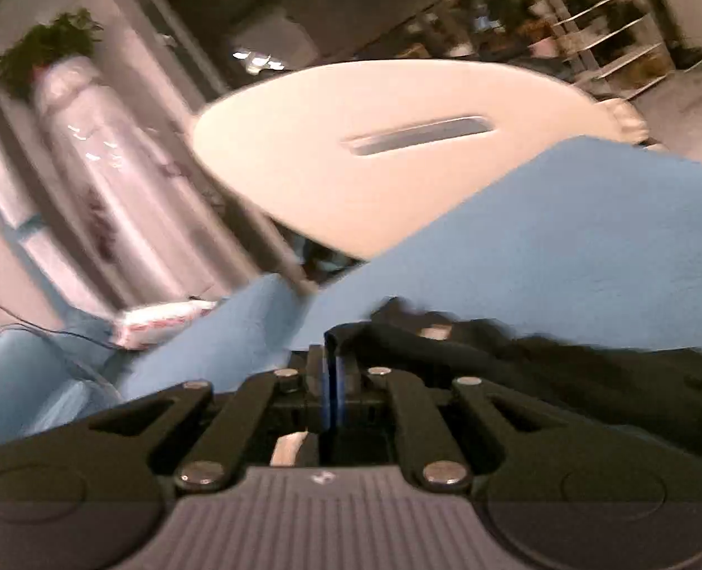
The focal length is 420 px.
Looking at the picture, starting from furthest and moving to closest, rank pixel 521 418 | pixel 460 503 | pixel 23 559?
pixel 521 418
pixel 460 503
pixel 23 559

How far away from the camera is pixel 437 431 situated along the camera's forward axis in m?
0.075

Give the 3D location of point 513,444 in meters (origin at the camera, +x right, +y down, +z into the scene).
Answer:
(0.029, 0.028, 0.066)

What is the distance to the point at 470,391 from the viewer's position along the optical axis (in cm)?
9.1

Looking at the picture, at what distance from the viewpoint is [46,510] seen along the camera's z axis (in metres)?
0.041

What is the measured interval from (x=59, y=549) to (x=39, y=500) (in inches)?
0.44

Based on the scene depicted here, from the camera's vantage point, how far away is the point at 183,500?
0.172ft

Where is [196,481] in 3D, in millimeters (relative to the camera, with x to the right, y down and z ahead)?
(-24, 31, 56)

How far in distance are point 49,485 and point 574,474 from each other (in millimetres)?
83

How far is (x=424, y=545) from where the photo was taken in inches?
1.81

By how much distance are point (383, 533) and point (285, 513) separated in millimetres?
14

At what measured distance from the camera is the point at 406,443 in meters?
0.071

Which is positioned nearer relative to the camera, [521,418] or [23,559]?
[23,559]

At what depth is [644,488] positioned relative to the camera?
0.049m

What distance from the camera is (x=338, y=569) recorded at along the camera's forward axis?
0.042 m

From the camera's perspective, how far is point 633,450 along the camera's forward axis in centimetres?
5.8

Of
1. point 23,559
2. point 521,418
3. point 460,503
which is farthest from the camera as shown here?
point 521,418

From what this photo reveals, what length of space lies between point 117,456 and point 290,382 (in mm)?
55

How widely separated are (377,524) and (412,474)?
1.4cm

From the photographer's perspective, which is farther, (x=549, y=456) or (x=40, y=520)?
(x=549, y=456)

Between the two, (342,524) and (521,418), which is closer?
(342,524)

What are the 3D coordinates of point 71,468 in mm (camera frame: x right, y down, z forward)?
(-45, 30, 52)

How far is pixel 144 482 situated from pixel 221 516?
0.047ft
